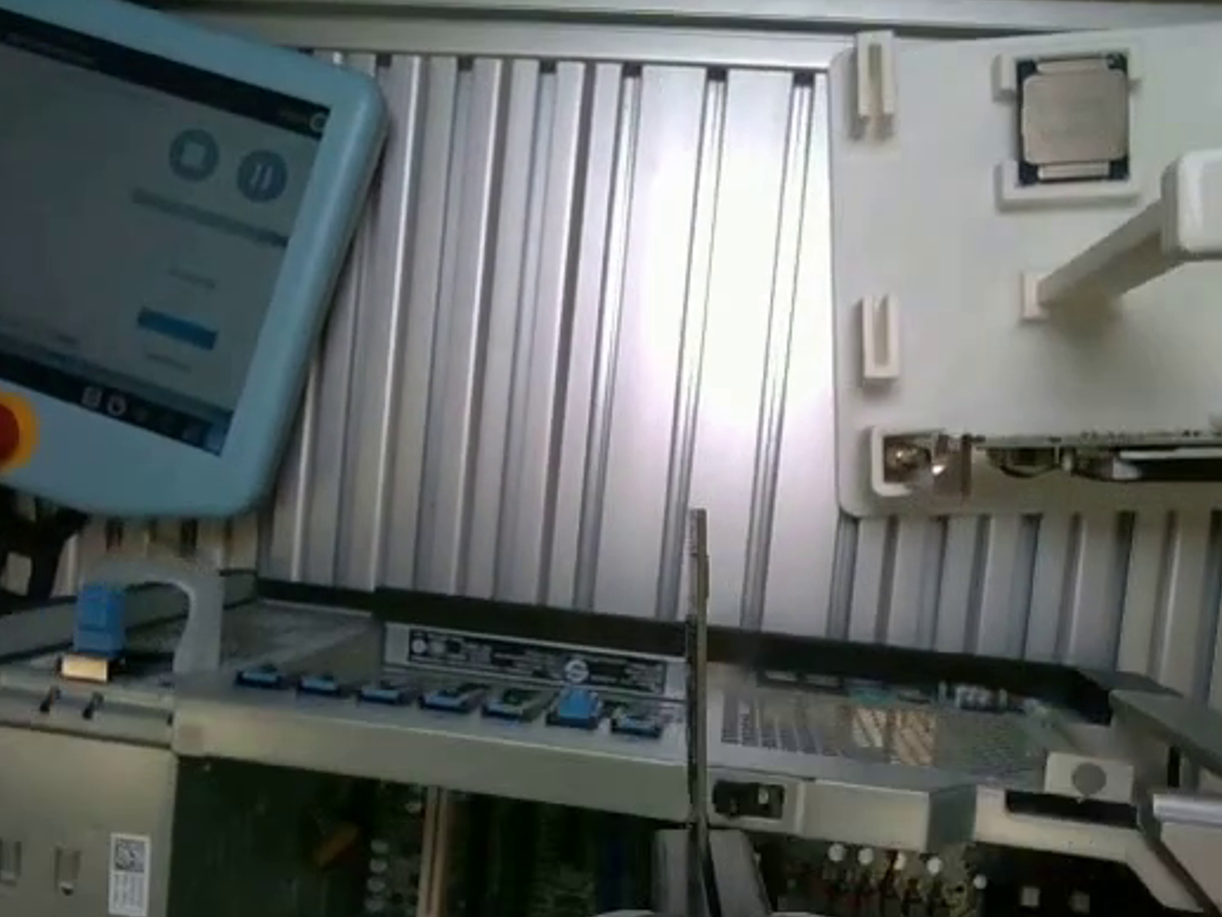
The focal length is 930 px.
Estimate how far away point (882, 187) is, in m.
0.411
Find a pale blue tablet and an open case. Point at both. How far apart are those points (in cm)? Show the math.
Pale blue tablet: at (95, 218), depth ≈ 42.7 cm
Open case: at (589, 667), depth ≈ 42.0 cm
Gap across the image ≈ 30.9 cm
Depth gap = 42.7 − 42.0 = 0.7 cm
Straight-line distance = √(gap across the image² + depth gap²) = √(30.9² + 0.7²) = 30.9 cm
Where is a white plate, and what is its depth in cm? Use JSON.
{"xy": [944, 289], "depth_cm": 40.8}
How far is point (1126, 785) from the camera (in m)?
0.264
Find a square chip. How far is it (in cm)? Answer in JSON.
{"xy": [1074, 109], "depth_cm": 38.9}
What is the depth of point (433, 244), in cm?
44.0
